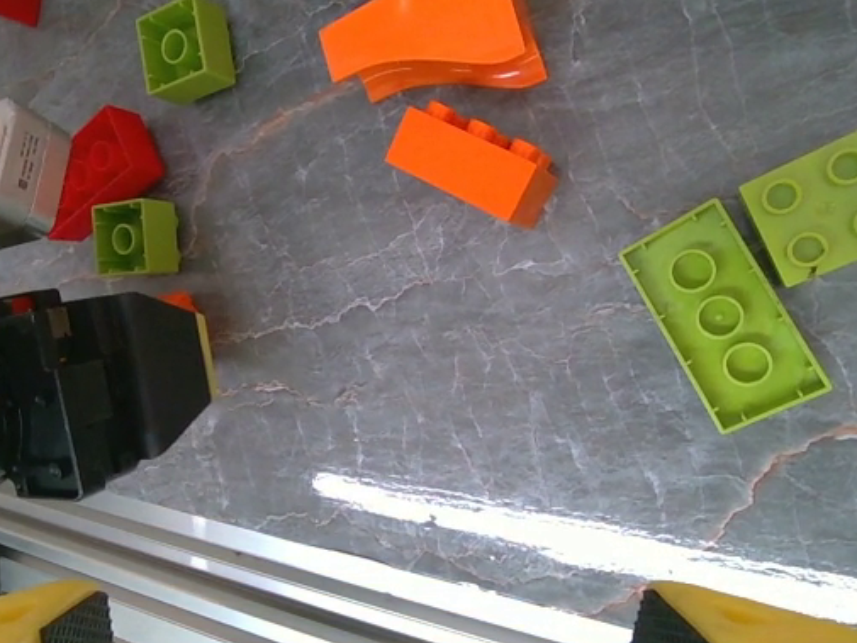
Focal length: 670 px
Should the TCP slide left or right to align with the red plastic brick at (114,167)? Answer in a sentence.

Horizontally, the red plastic brick at (114,167) is offset from the gripper to the left.

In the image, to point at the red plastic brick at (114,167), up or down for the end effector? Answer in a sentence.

To point straight at the red plastic brick at (114,167), the robot's hand shifts in its camera picture up.

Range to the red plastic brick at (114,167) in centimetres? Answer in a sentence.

The distance from the camera to the red plastic brick at (114,167) is 28.8 centimeters.

